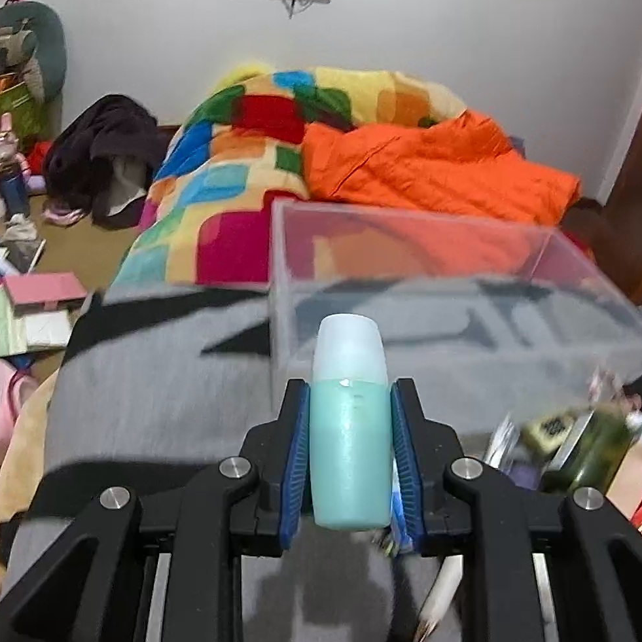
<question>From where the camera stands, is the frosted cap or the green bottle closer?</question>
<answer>The frosted cap is closer to the camera.</answer>
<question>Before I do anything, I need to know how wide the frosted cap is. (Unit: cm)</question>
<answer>2.1 cm</answer>
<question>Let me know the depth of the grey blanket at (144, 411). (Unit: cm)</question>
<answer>20.3 cm.</answer>
